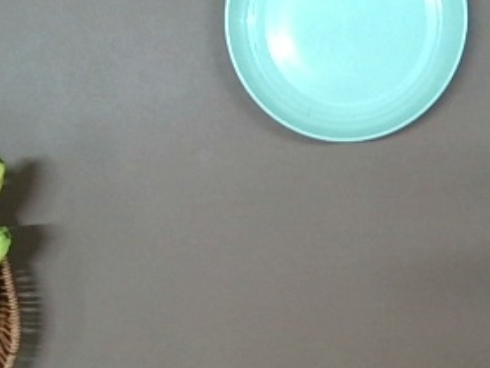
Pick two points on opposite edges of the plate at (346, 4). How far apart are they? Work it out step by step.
True span ≈ 19.8 cm
Opposite edges: (225, 17), (466, 17)
Span in the image = 466 - 225 = 241 px
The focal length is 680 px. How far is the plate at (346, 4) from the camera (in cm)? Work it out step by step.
Distance = focal length * true span / span in the image = 680 * 19.8 / 241 = 55.9 cm
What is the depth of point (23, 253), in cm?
61.2
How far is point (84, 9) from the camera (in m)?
0.578
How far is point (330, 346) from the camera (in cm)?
62.2
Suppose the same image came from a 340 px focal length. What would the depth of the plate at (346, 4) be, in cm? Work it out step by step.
Distance = focal length * true span / span in the image = 340 * 19.8 / 241 = 27.9 cm
